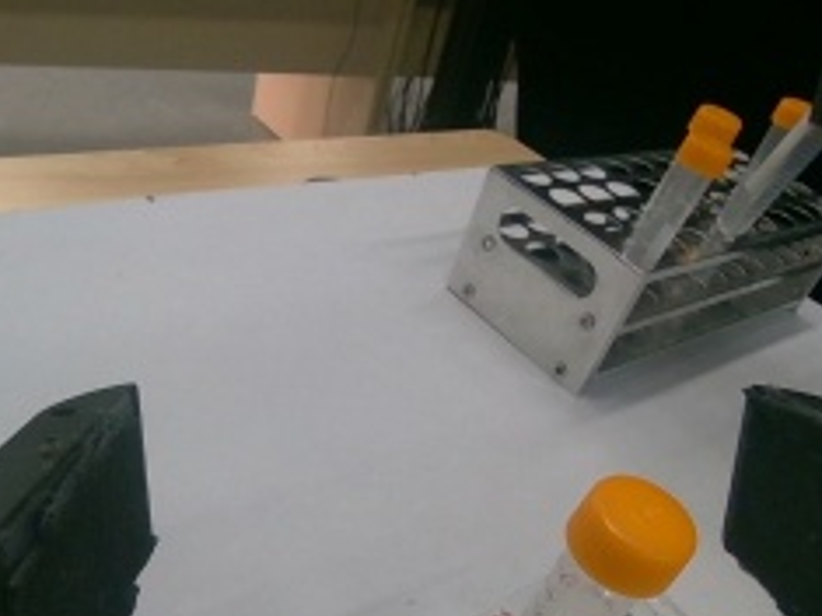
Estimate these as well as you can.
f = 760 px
### What would you say the width of the orange cap seen at 631,530 is in cm?
Approx. 2.0 cm.

